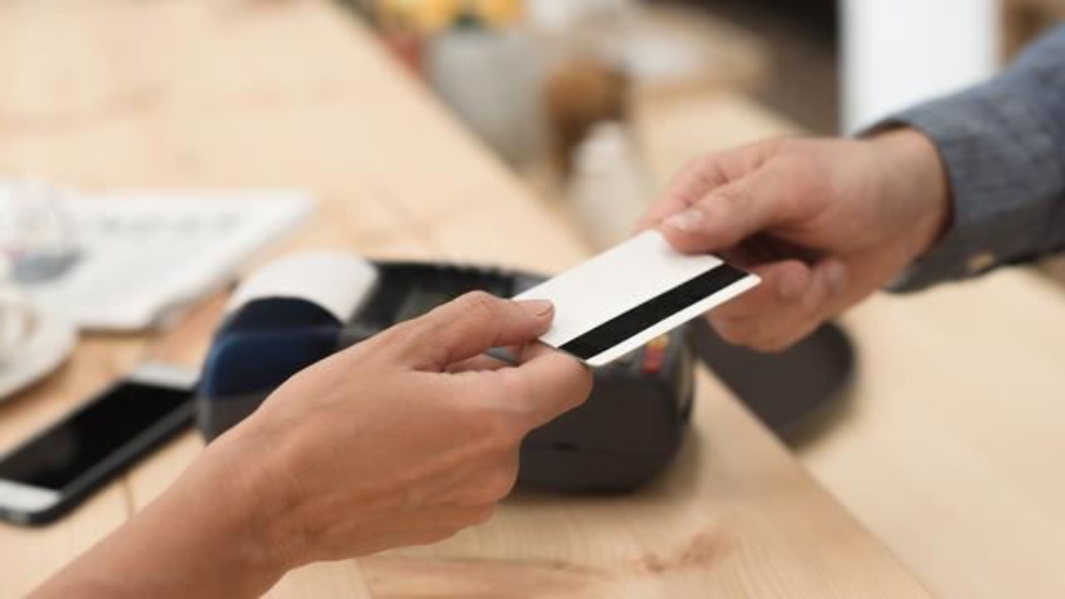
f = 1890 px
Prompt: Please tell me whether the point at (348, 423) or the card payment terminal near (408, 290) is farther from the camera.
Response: The card payment terminal near (408, 290)

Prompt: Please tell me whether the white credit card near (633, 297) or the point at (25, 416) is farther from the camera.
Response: The point at (25, 416)

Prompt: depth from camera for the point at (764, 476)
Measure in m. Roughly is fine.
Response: 0.79 m

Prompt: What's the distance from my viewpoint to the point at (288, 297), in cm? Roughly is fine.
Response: 80 cm

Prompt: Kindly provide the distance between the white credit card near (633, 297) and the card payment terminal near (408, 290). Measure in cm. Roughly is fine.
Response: 12 cm

